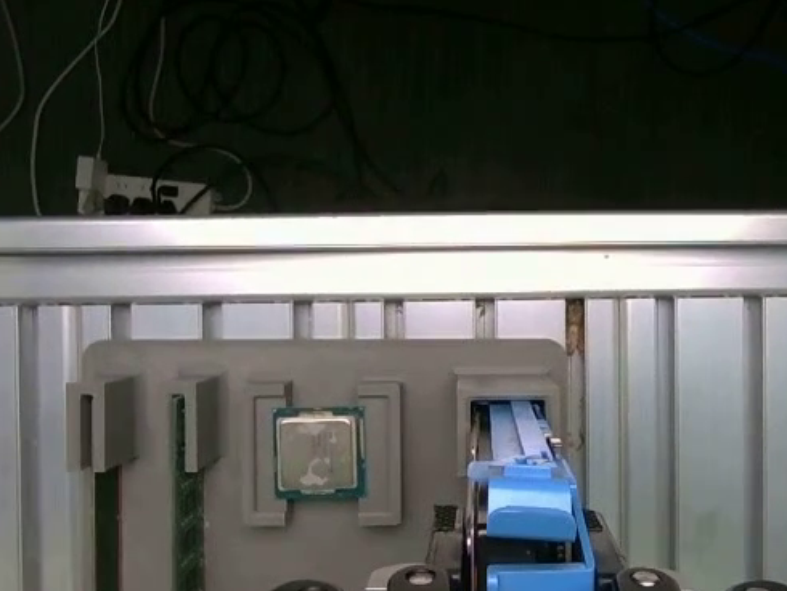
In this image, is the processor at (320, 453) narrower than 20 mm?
No.
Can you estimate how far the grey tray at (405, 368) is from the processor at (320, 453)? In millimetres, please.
Roughly 49 mm in a straight line.
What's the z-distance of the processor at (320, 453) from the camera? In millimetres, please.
260 mm.
